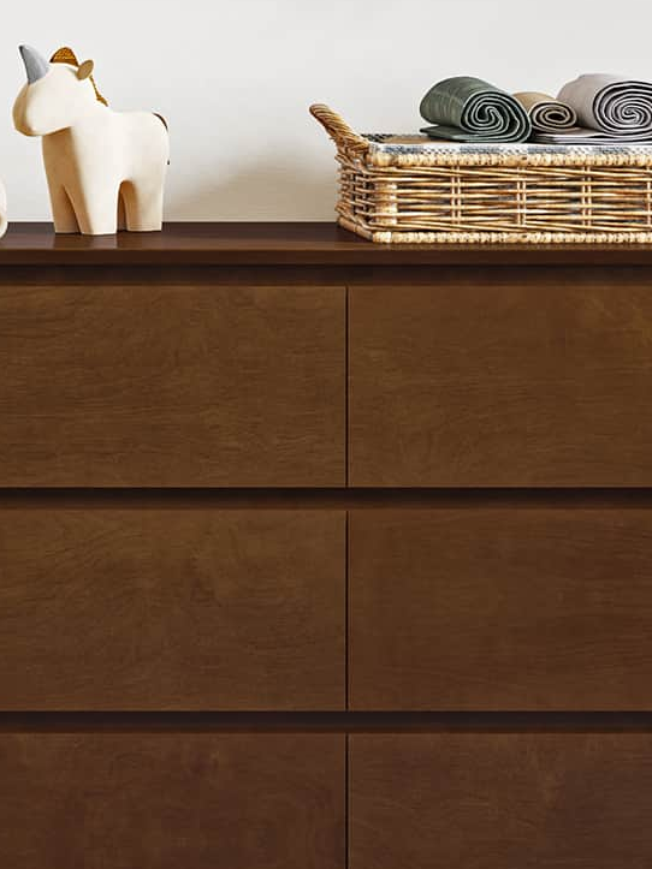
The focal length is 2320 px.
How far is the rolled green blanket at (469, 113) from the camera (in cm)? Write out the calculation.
Endpoints: (419, 108), (531, 118)
Physical size ~ 11.9 cm
Size in pixels = sqrt((531 - 419)**2 + (118 - 108)**2) = 112 px
Depth = focal length * physical size / size in pixels = 2320 * 11.9 / 112 = 246.5 cm
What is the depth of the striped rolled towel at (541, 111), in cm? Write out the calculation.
Endpoints: (513, 96), (576, 128)
Physical size ~ 7.5 cm
Size in pixels = sqrt((576 - 513)**2 + (128 - 96)**2) = 71 px
Depth = focal length * physical size / size in pixels = 2320 * 7.5 / 71 = 245.1 cm
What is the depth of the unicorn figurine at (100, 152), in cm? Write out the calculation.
Endpoints: (66, 46), (66, 234)
Physical size ~ 20.1 cm
Size in pixels = 234 - 46 = 188 px
Depth = focal length * physical size / size in pixels = 2320 * 20.1 / 188 = 248.0 cm
